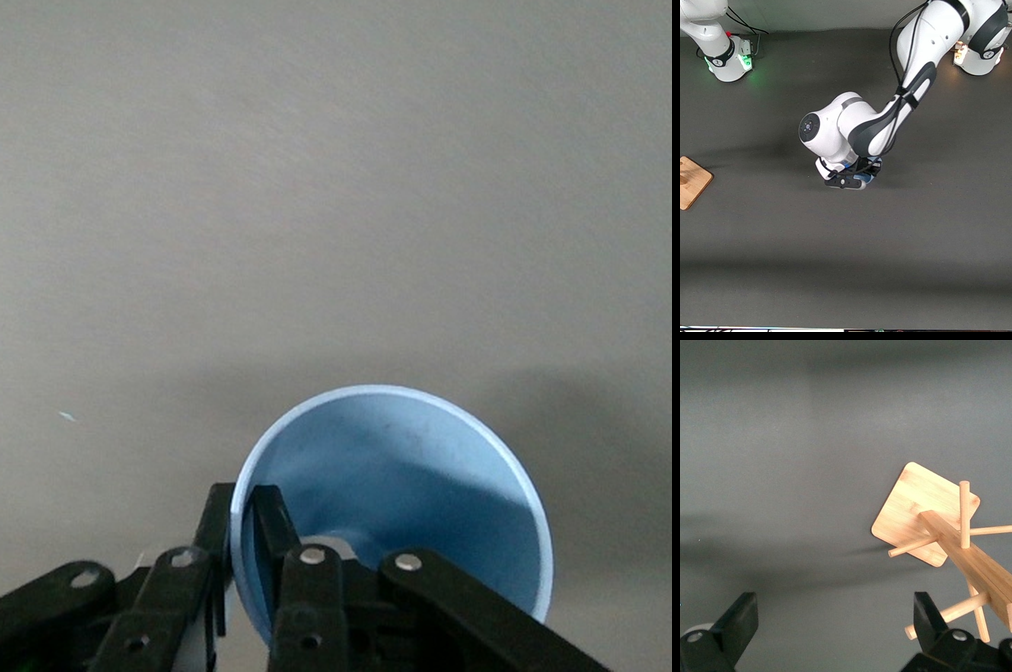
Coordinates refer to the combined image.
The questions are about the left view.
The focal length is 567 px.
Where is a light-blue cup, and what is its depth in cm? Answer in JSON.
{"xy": [399, 483], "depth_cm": 18.7}
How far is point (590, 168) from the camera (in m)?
0.203
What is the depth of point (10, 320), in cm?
36.0
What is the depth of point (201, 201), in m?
0.279
